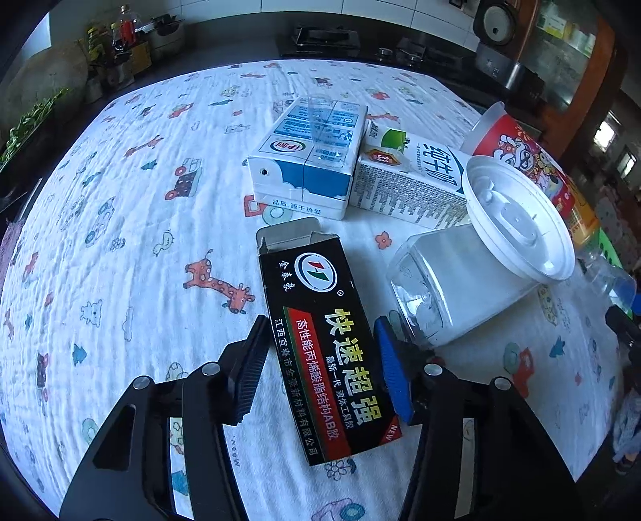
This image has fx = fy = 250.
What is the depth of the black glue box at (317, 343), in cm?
11.1
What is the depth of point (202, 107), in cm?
25.5
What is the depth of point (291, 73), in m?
0.334
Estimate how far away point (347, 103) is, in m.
0.183
